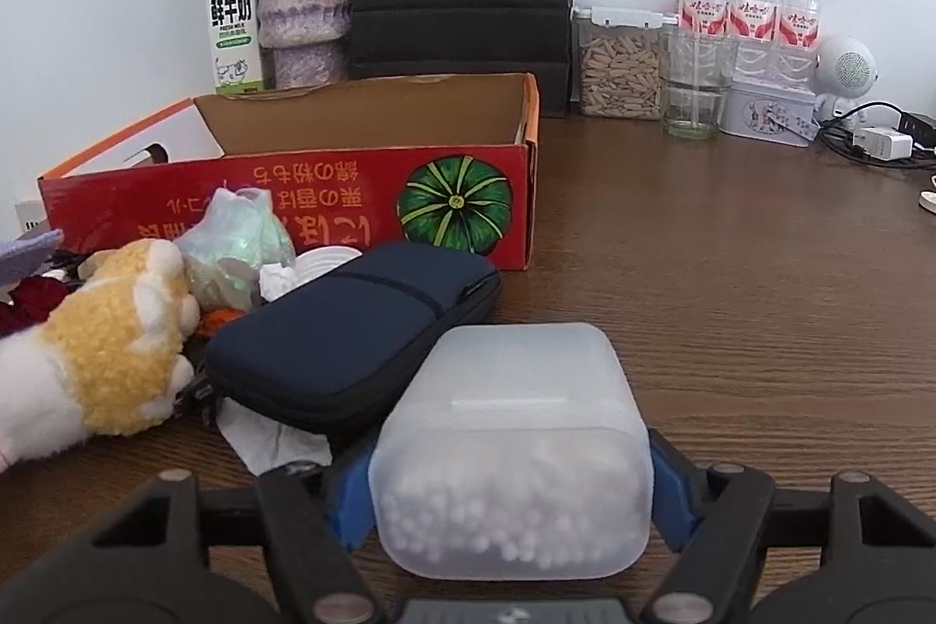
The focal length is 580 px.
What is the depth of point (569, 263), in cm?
32.0
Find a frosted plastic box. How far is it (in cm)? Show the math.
Location: (515, 442)
Edge pixels: (374, 455), (650, 450)
Size in pixels = sqrt((650 - 374)^2 + (455 - 450)^2) = 276 px
Actual size: about 5.4 cm
Distance from the camera = focal length * actual size / size in pixels = 580 * 5.4 / 276 = 11.3 cm
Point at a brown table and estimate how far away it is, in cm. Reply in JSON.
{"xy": [787, 302], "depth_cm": 28.5}
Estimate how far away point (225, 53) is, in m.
0.646
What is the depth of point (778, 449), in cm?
19.6
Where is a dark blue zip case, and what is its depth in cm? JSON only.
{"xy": [352, 333], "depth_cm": 19.5}
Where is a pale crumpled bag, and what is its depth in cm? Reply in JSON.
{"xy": [236, 240], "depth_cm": 24.2}
